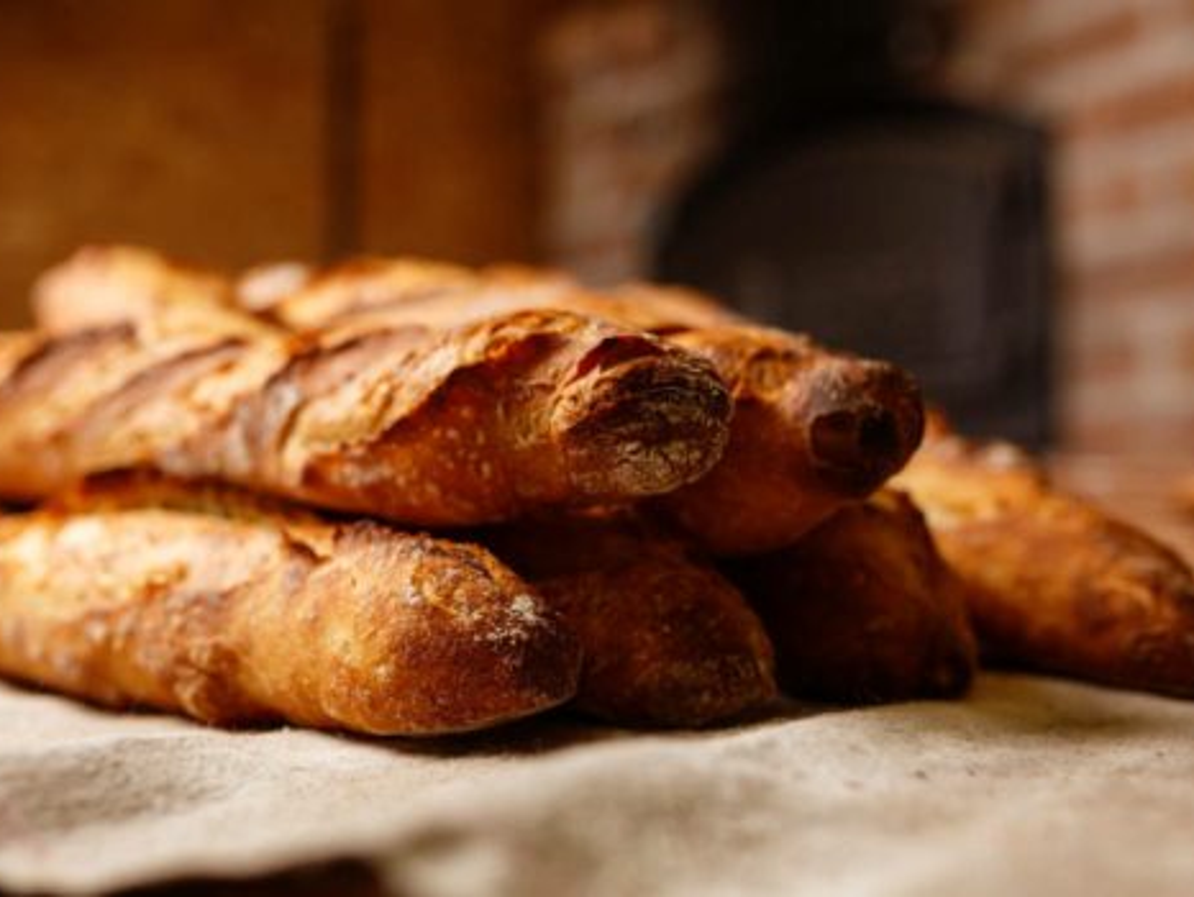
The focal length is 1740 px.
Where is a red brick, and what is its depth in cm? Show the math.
Position in the image: (1077, 44)
Opposite edges: (1013, 67), (1138, 21)
Size in the image = sqrt((1138 - 1013)^2 + (67 - 21)^2) = 133 px
True size: about 18.0 cm
Depth = focal length * true size / size in the image = 1740 * 18.0 / 133 = 235.5 cm
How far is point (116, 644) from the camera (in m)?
1.092
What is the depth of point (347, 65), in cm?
309.9
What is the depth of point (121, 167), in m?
2.789
